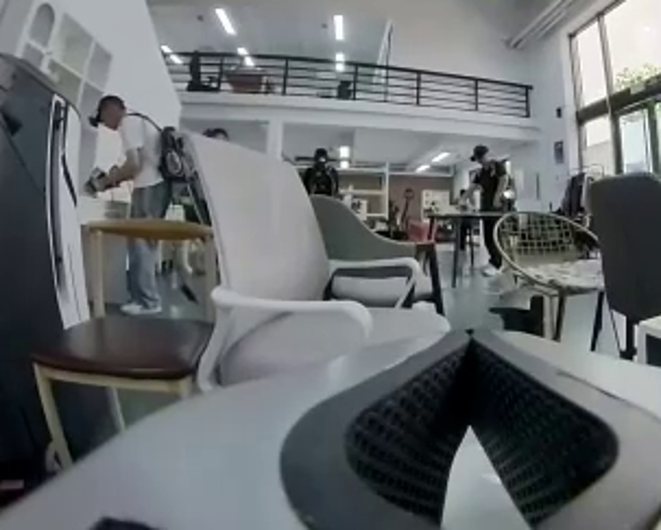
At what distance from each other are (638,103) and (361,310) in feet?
17.81

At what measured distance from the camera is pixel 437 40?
5.20m

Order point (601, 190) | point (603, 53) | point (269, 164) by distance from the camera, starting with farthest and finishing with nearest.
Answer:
1. point (603, 53)
2. point (269, 164)
3. point (601, 190)

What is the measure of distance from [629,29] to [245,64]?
6930mm

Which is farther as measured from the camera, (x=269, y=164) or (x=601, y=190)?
(x=269, y=164)

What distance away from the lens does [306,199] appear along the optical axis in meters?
1.05

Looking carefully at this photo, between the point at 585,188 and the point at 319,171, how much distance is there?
3.97 metres

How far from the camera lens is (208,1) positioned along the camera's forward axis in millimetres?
5308

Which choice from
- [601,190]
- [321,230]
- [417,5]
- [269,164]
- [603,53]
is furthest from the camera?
[417,5]

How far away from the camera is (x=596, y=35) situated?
11.313 ft

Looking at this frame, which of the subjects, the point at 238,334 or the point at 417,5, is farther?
the point at 417,5

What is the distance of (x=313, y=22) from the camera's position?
566.9 cm

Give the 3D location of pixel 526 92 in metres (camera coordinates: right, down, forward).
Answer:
(3.862, -3.478, 5.295)

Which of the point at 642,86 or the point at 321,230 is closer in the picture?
the point at 321,230

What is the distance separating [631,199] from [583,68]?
607.3 cm

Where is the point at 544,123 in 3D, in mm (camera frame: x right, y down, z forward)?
(4019, -2658, 5046)

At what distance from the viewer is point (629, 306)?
69.0 centimetres

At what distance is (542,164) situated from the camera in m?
5.36

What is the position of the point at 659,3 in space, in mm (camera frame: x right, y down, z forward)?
(4305, -3507, 2026)

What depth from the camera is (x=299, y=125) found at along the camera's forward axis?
18.442ft

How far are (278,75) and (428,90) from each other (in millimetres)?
2827

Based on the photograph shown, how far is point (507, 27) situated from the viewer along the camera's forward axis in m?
4.94

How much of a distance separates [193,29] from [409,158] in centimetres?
554.6
